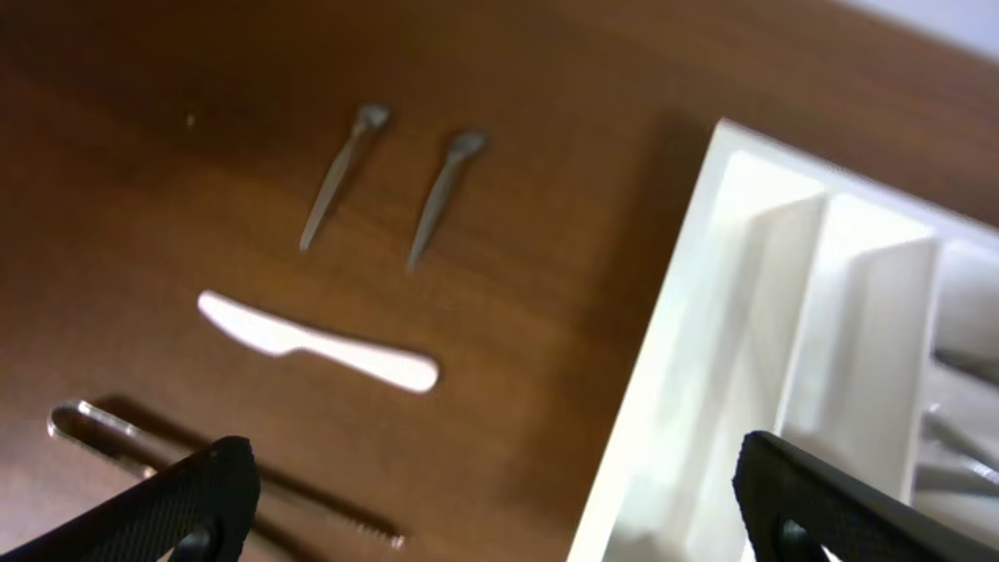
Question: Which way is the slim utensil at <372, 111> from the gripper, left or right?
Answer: For the slim utensil at <372, 111>, it's left.

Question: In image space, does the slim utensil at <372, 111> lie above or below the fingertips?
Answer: In the image, the slim utensil at <372, 111> is above the fingertips.

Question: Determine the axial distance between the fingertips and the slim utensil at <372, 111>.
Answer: Estimated 354 mm.

